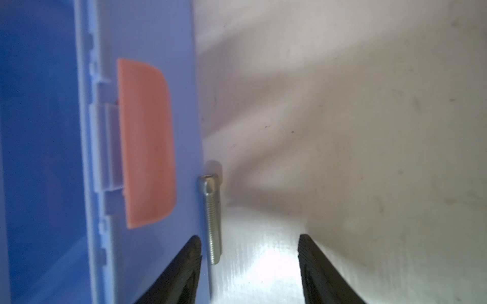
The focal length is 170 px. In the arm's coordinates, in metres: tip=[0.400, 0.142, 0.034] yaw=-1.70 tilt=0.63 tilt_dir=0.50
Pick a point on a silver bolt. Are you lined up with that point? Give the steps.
Silver bolt: at (208, 182)
Where the gripper would land, going straight down: (260, 228)
Offset right in the image ≈ -0.036 m
Offset up in the image ≈ 0.029 m
Image right, in the arm's axes = (cos(yaw), sin(yaw)) = (cos(-1.70), sin(-1.70)) = (-0.129, -0.992)
Image up, in the arm's axes = (-sin(yaw), cos(yaw)) = (0.992, -0.129)
Move = offset right × image right + offset up × image up = -0.036 × (-0.129, -0.992) + 0.029 × (0.992, -0.129) = (0.033, 0.032) m
Goal = tip + move = (0.400, 0.142) + (0.033, 0.032) = (0.433, 0.174) m
Distance to move = √(0.033² + 0.032²) = 0.046 m
Lined up (within 0.02 m)? 0.046 ≥ 0.02, so no
